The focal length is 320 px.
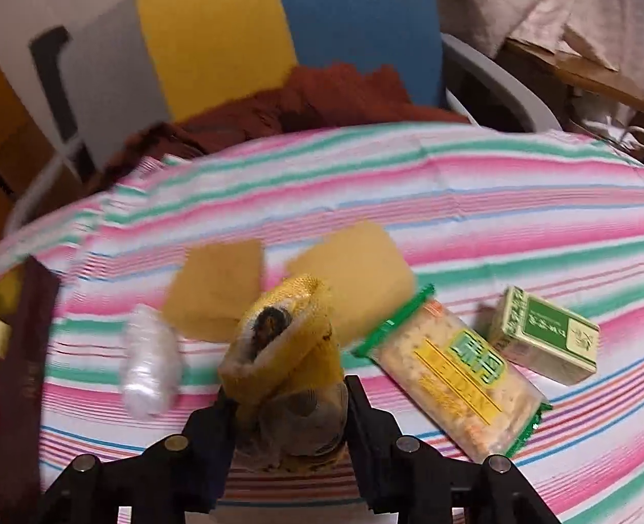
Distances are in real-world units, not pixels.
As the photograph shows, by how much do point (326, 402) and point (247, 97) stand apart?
812 millimetres

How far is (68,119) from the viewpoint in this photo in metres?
0.810

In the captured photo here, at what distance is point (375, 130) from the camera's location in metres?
0.312

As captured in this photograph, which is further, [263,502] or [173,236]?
[173,236]

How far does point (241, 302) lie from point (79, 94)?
1070 millimetres

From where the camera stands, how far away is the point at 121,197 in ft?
1.058

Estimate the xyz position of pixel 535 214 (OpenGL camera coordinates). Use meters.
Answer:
(0.185, 0.046, -0.226)

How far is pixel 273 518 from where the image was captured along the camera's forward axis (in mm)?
127

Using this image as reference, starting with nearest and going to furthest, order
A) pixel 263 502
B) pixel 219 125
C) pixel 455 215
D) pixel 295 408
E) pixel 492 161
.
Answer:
pixel 295 408 < pixel 263 502 < pixel 455 215 < pixel 492 161 < pixel 219 125

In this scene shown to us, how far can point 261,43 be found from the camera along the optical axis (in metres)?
0.647

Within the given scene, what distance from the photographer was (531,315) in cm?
14.8

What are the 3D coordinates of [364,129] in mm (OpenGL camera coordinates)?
(47, 141, -315)

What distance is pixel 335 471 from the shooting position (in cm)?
14.1

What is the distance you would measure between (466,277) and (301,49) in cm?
72.3

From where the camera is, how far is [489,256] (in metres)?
0.210

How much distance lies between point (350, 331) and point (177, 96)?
2.834 feet

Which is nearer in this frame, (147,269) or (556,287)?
(556,287)

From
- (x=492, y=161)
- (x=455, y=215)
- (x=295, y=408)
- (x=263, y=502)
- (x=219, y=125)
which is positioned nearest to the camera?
(x=295, y=408)

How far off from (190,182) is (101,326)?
0.180 m

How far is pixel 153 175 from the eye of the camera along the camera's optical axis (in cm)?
35.8

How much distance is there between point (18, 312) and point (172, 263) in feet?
0.545

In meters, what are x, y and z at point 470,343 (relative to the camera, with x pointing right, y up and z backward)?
(0.082, -0.042, -0.155)

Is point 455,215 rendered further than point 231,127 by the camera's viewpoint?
No
